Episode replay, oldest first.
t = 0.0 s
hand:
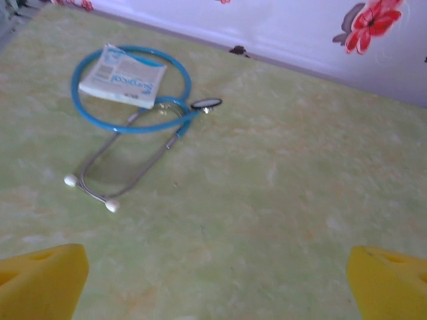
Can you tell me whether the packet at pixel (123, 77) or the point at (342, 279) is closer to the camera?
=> the point at (342, 279)
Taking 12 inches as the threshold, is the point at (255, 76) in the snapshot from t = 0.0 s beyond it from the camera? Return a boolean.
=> true
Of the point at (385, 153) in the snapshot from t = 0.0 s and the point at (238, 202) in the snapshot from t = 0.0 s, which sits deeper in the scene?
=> the point at (385, 153) in the snapshot from t = 0.0 s
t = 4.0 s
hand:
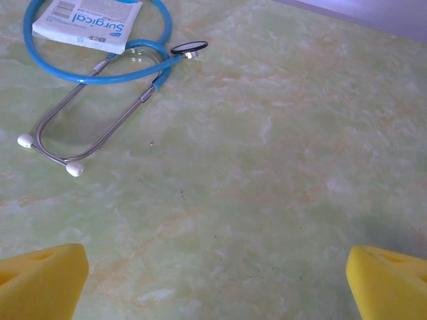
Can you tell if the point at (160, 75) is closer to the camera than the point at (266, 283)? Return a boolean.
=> false
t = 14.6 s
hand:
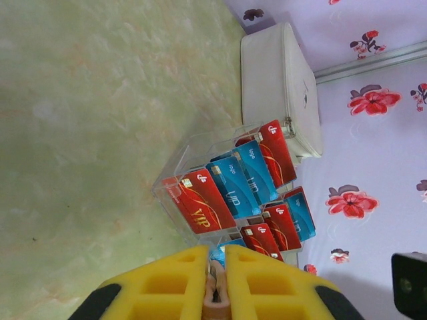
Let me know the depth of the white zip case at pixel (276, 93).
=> 18 inches
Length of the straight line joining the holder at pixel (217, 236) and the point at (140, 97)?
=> 7 inches
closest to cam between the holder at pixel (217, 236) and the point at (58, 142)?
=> the point at (58, 142)
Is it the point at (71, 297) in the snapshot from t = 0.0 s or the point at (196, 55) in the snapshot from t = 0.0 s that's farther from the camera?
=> the point at (196, 55) in the snapshot from t = 0.0 s
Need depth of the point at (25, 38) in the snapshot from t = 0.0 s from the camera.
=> 15 inches
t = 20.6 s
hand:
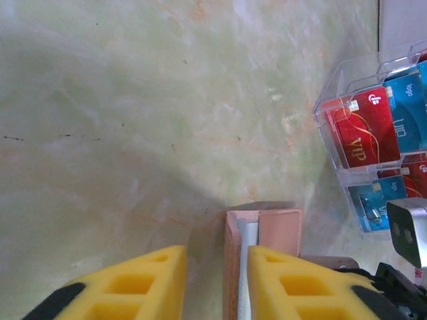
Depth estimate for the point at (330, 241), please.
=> 11 inches
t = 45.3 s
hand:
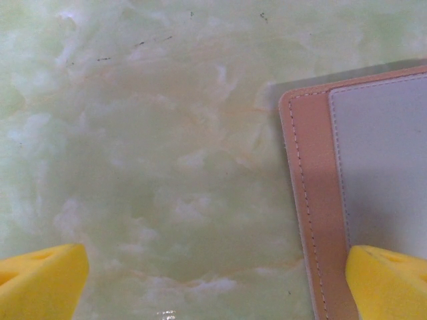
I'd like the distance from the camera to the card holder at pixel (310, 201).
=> 4 inches
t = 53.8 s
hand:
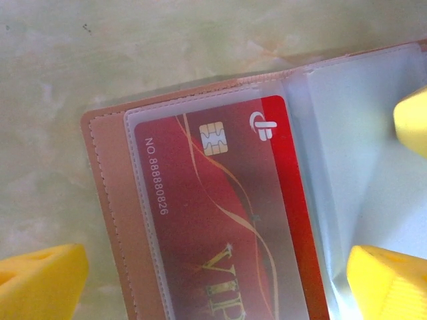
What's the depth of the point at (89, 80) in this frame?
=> 4 inches
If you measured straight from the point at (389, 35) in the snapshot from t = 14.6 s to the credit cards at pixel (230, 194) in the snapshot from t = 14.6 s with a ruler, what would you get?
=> 24 inches
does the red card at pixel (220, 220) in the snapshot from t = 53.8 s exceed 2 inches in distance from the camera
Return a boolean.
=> true
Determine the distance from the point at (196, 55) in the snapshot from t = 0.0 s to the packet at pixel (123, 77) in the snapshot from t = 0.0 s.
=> 6 inches
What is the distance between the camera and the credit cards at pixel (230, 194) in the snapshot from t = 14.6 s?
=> 12 inches
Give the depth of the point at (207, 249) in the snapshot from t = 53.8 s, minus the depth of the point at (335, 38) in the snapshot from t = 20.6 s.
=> -8 inches
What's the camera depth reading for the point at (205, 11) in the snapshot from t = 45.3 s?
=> 4 inches
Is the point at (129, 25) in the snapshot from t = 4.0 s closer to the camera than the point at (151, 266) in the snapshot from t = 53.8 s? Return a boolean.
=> false
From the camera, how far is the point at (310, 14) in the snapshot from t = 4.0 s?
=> 17 inches
